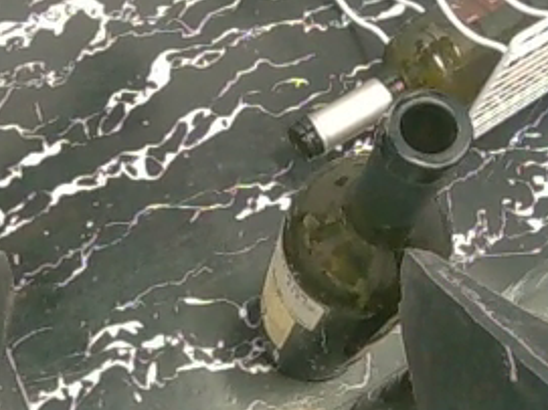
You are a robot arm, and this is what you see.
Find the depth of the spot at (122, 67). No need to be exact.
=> approximately 23in
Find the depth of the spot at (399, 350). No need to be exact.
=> approximately 21in
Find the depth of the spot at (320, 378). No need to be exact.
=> approximately 20in
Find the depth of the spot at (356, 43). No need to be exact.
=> approximately 24in
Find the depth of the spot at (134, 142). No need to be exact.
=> approximately 22in
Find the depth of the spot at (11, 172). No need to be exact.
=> approximately 22in
